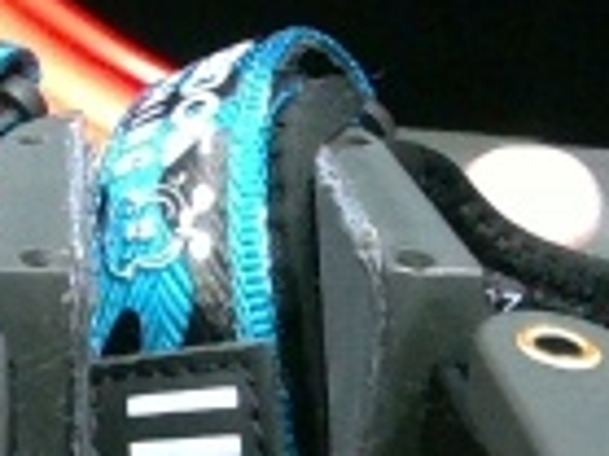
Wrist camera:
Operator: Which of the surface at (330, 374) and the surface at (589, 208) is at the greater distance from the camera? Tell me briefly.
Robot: It's the surface at (589, 208).
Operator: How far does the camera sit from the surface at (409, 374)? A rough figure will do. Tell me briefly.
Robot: 0.08 m.
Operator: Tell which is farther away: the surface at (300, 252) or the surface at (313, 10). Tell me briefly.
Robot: That's the surface at (313, 10).
